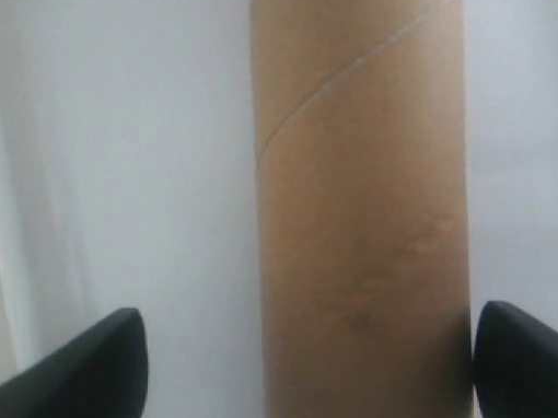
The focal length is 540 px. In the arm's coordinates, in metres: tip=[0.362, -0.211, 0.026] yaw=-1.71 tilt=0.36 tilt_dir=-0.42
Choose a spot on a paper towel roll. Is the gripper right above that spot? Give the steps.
Paper towel roll: at (359, 62)
Where the gripper would land: (319, 367)
Gap right in the picture ≈ 0.006 m
Gap up in the picture ≈ 0.063 m
Picture right, in the arm's axes = (cos(yaw), sin(yaw)) = (cos(-1.71), sin(-1.71)) = (-0.139, -0.990)
Picture up, in the arm's axes = (-sin(yaw), cos(yaw)) = (0.990, -0.139)
Move = gap right · picture right + gap up · picture up = 0.006 · (-0.139, -0.990) + 0.063 · (0.990, -0.139) = (0.062, -0.015) m
New position = tip + move = (0.362, -0.211) + (0.062, -0.015) = (0.424, -0.226) m
Distance to move = √(0.062² + (-0.015)²) = 0.064 m
Lined up (within 0.02 m)? 0.064 ≥ 0.02, so no
